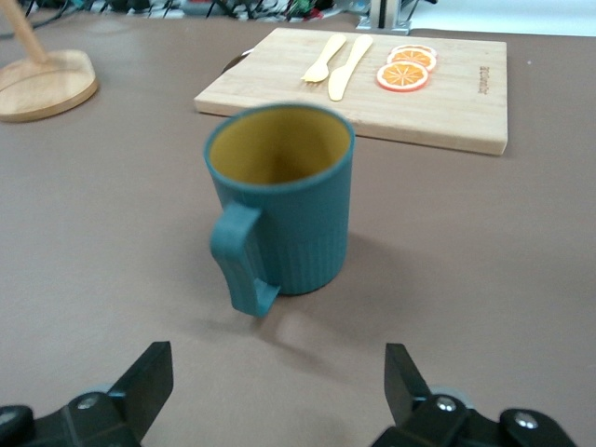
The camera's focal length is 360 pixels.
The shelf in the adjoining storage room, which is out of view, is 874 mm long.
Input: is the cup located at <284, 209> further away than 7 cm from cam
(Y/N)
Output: Y
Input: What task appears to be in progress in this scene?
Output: The gripper appears to be approaching the mug, possibly in order to grasp it.
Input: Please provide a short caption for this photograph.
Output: A blue mug with a yellow interior stands on a tabletop in front of a wooden board.
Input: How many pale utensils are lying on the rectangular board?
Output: Two utensils
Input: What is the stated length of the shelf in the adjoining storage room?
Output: The stated length of the shelf is 874 mm.
